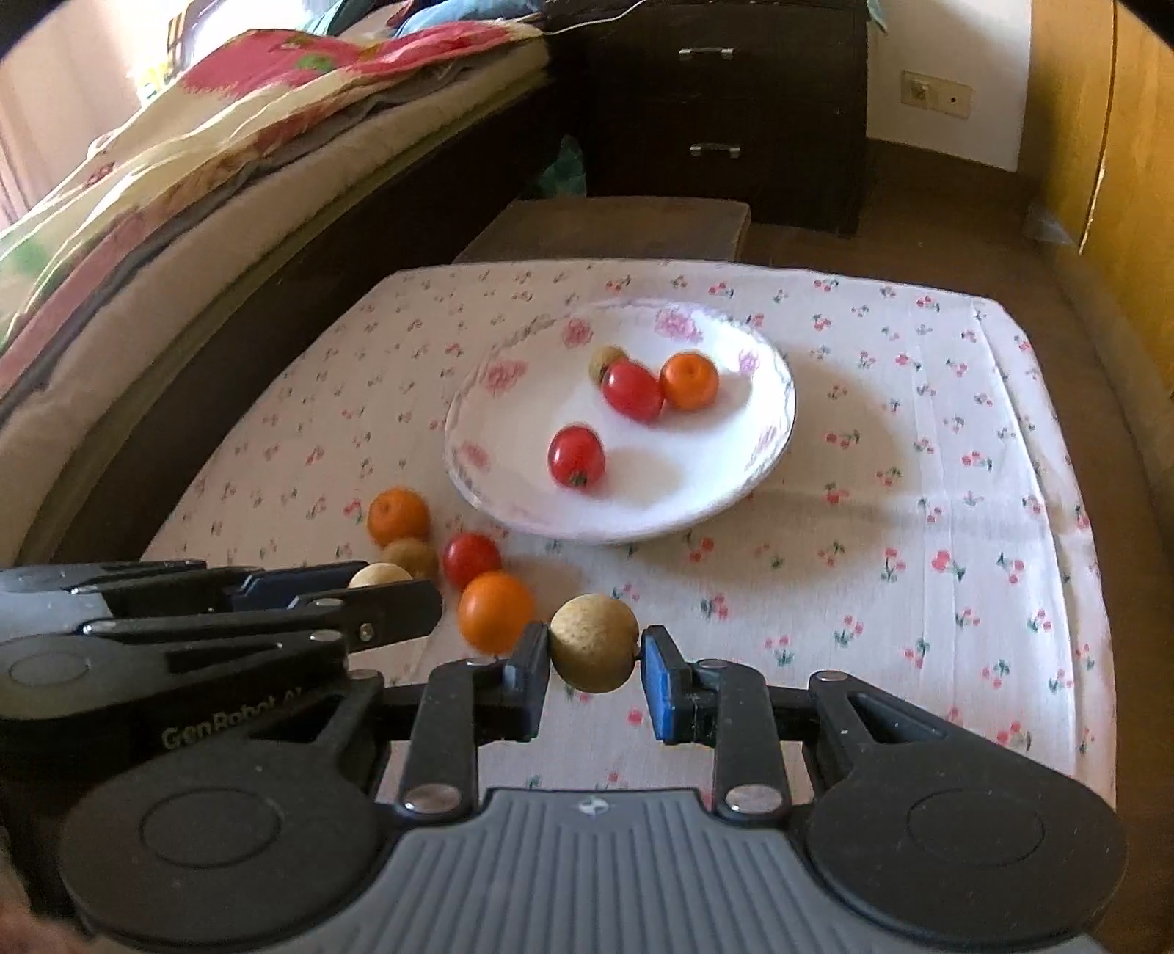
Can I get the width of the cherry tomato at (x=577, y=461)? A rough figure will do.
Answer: 3 centimeters.
